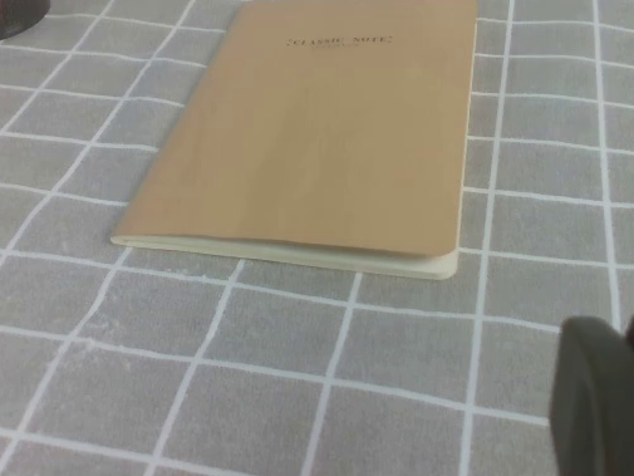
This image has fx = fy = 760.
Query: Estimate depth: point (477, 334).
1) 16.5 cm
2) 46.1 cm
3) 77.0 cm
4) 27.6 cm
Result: 4)
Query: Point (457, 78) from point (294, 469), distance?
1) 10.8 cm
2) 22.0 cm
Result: 2)
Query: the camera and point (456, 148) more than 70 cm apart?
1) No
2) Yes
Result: 1)
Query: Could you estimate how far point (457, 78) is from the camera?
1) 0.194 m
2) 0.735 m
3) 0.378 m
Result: 3)
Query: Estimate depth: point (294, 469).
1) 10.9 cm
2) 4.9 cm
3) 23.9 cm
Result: 3)
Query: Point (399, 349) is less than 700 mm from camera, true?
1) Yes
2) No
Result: 1)
